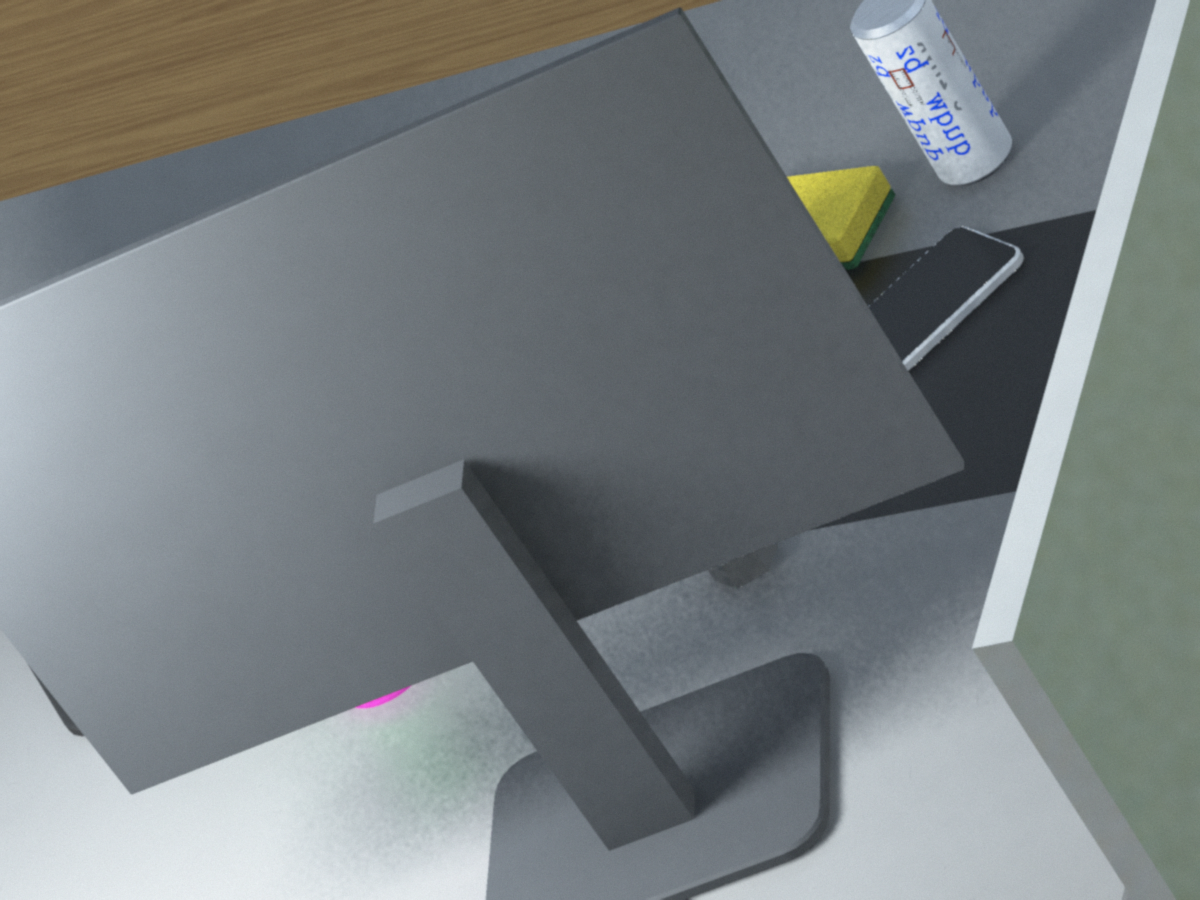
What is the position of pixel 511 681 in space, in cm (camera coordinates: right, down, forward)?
(-4.9, 12.9, 279.7)

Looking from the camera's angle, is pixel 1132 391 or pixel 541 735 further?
pixel 541 735

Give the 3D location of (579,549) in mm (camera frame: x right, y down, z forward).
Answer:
(-11, 55, 2771)

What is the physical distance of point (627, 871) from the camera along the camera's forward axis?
2.851m

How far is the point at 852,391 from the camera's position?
2.696 metres

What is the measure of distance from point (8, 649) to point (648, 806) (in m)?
0.687

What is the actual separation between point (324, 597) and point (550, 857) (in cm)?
22.0

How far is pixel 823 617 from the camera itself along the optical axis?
2.953 metres

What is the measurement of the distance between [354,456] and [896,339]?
0.498 meters

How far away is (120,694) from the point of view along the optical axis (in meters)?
2.850

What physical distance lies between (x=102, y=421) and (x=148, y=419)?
2.5 cm

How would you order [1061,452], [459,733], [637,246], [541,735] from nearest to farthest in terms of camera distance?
1. [1061,452]
2. [637,246]
3. [541,735]
4. [459,733]

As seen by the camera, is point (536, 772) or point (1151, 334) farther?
point (536, 772)

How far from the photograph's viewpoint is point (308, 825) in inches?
120.43

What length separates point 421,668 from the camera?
9.282ft

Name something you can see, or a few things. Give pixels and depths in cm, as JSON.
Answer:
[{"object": "can", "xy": [933, 88], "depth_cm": 316.7}]

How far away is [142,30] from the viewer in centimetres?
571.8

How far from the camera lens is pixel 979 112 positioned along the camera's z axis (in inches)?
125.56
